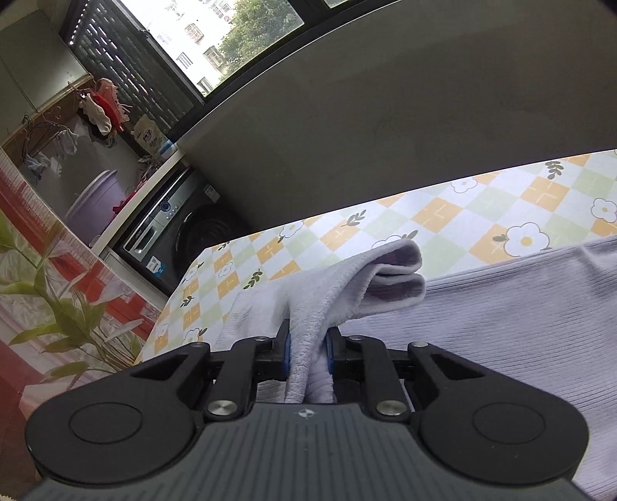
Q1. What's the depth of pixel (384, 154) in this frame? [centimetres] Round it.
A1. approximately 101 centimetres

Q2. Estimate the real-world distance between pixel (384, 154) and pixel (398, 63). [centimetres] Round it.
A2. approximately 36 centimetres

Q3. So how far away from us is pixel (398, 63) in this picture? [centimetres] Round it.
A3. approximately 73 centimetres

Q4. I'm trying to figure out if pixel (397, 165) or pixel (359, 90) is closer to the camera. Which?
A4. pixel (359, 90)

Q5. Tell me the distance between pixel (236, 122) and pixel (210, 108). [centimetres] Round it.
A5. approximately 23 centimetres

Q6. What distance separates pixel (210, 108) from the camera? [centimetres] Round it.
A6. approximately 119 centimetres

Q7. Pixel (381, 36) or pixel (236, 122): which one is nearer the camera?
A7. pixel (381, 36)

